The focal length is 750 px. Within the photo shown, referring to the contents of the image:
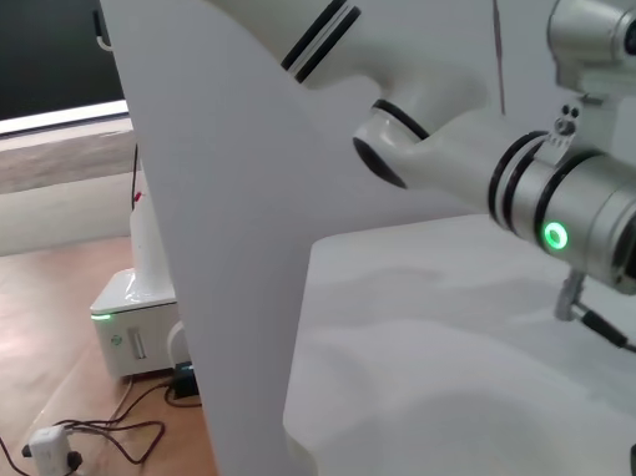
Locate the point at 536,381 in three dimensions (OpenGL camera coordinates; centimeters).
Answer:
(13.2, -8.7, -45.3)

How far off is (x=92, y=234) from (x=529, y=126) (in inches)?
139.87

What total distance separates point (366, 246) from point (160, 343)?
5.400 feet

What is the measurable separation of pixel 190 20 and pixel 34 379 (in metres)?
2.035

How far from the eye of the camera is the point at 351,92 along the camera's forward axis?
2.601ft

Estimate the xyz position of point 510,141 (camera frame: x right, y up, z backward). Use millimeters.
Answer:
(102, 51, -398)

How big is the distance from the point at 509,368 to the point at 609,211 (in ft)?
0.519

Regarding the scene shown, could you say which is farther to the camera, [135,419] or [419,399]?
[135,419]

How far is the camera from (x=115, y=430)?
212.3cm

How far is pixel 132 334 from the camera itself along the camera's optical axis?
89.27 inches

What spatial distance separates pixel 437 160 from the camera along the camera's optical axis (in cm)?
42.1

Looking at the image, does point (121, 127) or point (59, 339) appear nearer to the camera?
point (59, 339)

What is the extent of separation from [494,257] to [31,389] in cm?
212.8

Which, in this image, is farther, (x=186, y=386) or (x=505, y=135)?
(x=186, y=386)

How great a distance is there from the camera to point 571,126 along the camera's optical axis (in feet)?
1.225

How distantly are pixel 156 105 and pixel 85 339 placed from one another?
2149mm

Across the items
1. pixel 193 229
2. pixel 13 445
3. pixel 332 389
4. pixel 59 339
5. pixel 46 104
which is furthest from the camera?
pixel 46 104

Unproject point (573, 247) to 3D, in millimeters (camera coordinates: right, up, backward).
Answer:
(124, -5, -364)

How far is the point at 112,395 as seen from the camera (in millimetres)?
2315

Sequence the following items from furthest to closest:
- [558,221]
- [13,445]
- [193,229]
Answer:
[13,445] → [193,229] → [558,221]

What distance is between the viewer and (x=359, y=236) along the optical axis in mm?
792

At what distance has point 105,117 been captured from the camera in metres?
6.093

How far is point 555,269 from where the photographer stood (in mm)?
624
